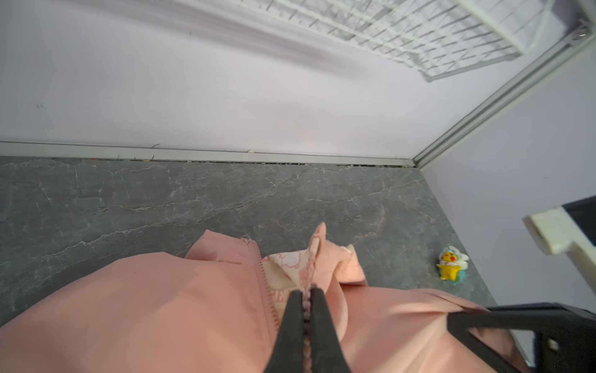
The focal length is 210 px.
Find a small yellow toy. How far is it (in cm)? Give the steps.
Position in the image: (452, 259)
Edge pixels: (441, 279), (459, 251)
Apparent size = sqrt((459 - 441)^2 + (279 - 251)^2) = 33 px
Physical size ≈ 6.4 cm
Distance = focal length * physical size / apparent size = 210 * 6.4 / 33 = 40.7 cm
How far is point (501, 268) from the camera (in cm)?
48.5
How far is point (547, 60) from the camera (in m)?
0.416
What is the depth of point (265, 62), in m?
0.280
